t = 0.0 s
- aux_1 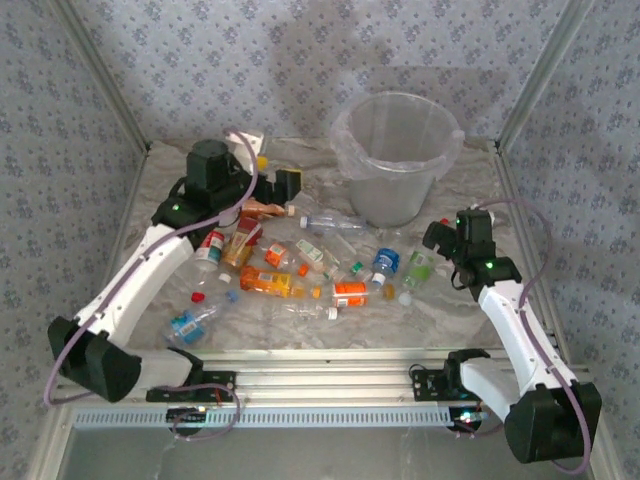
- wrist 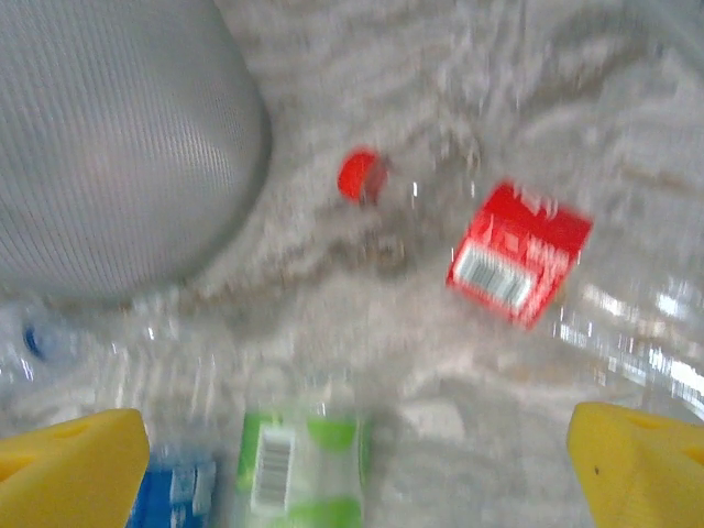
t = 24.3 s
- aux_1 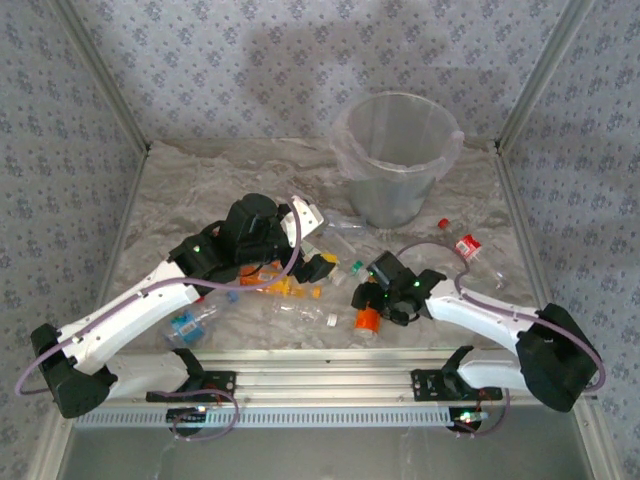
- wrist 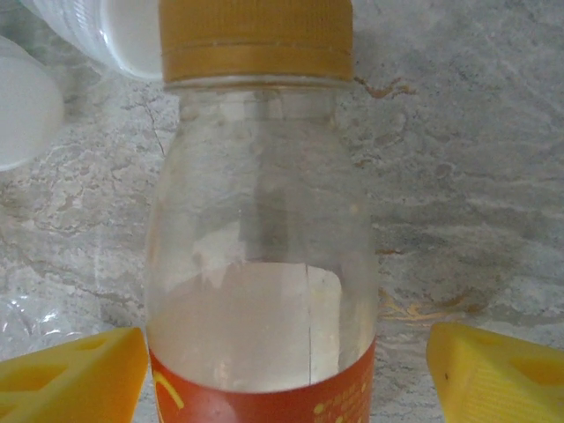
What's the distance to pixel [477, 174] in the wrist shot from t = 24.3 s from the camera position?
90 mm.
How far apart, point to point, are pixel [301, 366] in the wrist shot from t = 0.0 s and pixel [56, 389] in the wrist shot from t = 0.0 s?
170 mm.
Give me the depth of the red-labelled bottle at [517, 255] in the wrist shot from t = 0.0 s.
185 mm.
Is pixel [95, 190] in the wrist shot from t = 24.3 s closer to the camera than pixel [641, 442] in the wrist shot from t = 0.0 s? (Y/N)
N.
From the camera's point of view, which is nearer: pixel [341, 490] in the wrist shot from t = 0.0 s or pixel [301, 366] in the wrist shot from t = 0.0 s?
Pixel [341, 490] in the wrist shot from t = 0.0 s.
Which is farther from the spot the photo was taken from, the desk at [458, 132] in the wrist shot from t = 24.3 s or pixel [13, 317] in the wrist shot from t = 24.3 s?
Pixel [13, 317] in the wrist shot from t = 24.3 s.
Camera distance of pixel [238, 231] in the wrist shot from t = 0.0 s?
287 mm.
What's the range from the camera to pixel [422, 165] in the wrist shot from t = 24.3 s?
94 mm.
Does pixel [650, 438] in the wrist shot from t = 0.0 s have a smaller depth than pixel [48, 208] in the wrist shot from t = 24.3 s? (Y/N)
Y.
